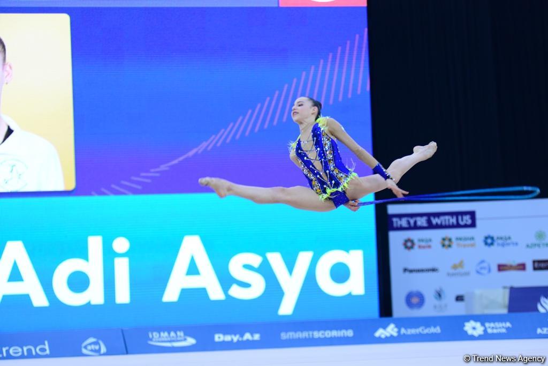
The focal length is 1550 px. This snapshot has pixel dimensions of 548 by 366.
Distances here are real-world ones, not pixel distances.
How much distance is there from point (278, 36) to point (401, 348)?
325 cm

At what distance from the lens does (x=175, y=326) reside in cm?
1477

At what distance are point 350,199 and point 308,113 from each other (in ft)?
2.24

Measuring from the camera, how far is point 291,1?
15250mm

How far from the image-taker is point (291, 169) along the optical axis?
15.2m

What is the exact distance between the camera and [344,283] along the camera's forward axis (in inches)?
595

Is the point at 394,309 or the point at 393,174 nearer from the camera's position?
the point at 393,174

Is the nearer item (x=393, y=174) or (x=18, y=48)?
(x=393, y=174)

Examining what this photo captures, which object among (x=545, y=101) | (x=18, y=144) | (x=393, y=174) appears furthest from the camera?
(x=545, y=101)

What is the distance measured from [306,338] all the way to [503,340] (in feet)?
6.55

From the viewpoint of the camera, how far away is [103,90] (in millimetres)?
14867

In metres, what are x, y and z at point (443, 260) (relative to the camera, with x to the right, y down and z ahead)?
(1.82, 0.83, 16.66)

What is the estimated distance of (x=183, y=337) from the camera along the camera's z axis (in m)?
14.8

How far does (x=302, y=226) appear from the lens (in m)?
15.2

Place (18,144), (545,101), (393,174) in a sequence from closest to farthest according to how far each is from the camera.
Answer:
(393,174) < (18,144) < (545,101)

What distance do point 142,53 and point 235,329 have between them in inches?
110

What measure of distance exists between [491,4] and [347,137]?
6.74m

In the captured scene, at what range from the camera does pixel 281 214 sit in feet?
49.7

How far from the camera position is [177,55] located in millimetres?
15016

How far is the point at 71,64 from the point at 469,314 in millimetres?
4624

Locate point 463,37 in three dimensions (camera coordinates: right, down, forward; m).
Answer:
(2.05, -1.57, 16.77)

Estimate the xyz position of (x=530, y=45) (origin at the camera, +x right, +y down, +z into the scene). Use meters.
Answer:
(2.85, -1.53, 17.25)

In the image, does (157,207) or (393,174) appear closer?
(393,174)
